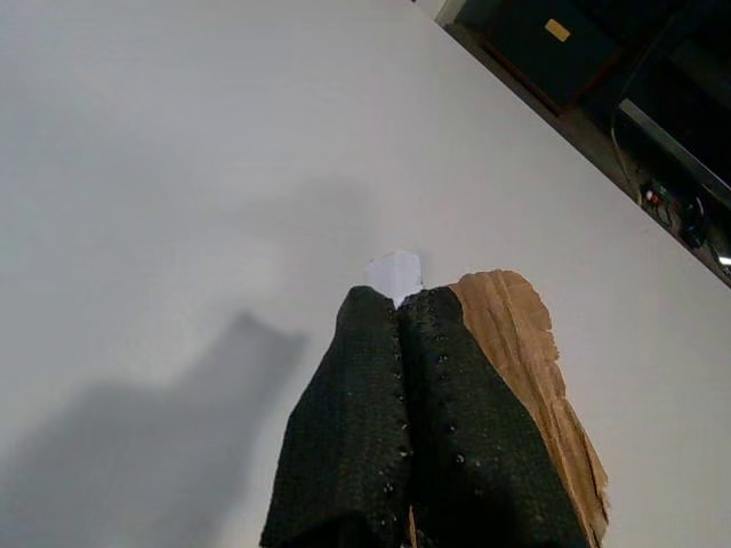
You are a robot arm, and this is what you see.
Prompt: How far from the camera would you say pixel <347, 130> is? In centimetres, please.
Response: 35.2

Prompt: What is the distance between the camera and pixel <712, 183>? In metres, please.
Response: 0.959

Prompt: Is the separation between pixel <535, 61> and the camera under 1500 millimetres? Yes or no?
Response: yes

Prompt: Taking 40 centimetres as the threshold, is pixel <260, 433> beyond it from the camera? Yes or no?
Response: no

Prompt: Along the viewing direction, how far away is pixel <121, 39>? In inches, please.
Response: 11.5

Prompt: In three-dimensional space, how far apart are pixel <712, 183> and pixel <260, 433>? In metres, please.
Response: 1.118

